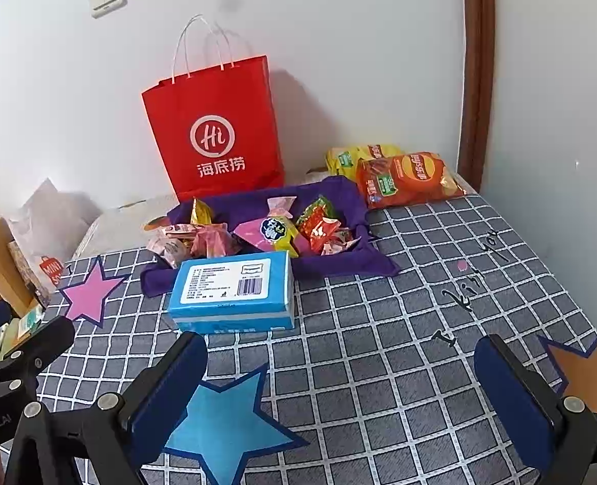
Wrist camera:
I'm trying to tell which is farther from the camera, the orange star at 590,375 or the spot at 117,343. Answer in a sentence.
In this photo, of the orange star at 590,375 and the spot at 117,343, the more distant one is the spot at 117,343.
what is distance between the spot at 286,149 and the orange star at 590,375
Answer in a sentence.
The Euclidean distance from the spot at 286,149 to the orange star at 590,375 measures 70.5cm.
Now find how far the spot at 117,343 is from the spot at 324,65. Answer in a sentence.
distance from the spot at 324,65 to the spot at 117,343 is roughly 63.5cm
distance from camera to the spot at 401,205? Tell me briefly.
The spot at 401,205 lies at roughly 53.8cm from the camera.
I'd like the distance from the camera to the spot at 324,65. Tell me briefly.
The camera is separated from the spot at 324,65 by 58.4cm.
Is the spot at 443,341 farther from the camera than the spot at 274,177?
no
